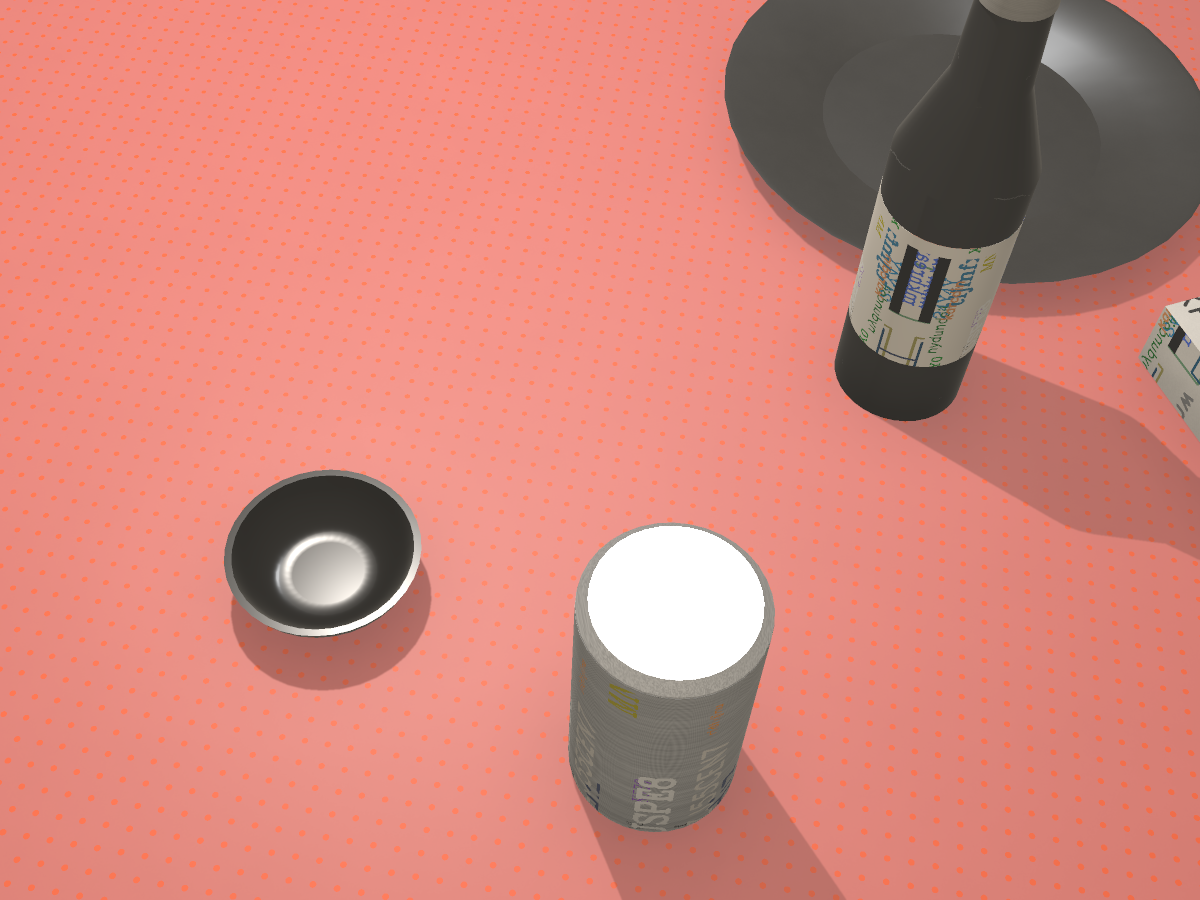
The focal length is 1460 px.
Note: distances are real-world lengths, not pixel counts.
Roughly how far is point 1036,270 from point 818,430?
0.143 m

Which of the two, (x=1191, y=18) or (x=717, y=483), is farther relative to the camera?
(x=1191, y=18)

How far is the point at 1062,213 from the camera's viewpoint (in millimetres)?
756

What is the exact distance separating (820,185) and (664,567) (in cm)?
33.1

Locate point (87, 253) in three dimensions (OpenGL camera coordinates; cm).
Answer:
(-25.3, 9.7, -72.2)

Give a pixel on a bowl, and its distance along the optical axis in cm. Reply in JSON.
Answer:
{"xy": [322, 553], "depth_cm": 62.2}

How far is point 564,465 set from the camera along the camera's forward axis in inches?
25.90

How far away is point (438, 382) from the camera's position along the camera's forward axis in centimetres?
68.3

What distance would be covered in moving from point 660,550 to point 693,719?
57 millimetres

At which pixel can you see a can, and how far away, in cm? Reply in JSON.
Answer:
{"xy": [665, 672], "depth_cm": 46.3}

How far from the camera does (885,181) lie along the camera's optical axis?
0.596 m

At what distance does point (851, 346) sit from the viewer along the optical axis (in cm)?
66.7

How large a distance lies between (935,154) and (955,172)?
0.010 m

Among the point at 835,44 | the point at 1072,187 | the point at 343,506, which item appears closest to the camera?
the point at 343,506

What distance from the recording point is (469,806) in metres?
0.562

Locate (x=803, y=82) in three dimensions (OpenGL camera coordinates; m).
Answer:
(0.112, 0.202, -0.805)

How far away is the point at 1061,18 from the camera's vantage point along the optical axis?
838 millimetres

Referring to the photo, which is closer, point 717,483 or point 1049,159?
point 717,483

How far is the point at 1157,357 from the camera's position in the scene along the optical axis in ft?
2.270
